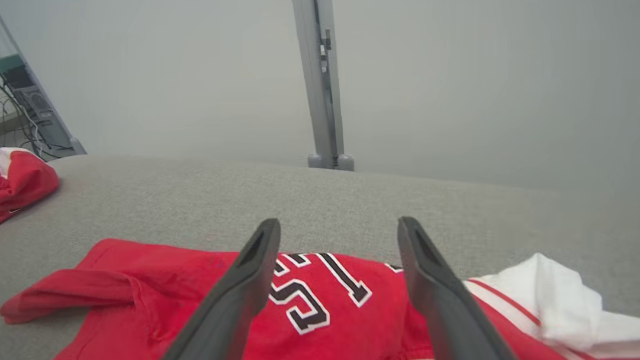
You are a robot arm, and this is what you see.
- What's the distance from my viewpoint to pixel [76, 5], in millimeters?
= 698
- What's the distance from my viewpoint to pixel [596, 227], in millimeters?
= 245
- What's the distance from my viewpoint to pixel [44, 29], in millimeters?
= 776
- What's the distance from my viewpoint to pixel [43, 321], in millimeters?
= 223
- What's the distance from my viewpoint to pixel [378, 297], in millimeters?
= 162
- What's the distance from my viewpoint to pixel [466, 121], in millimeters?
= 532
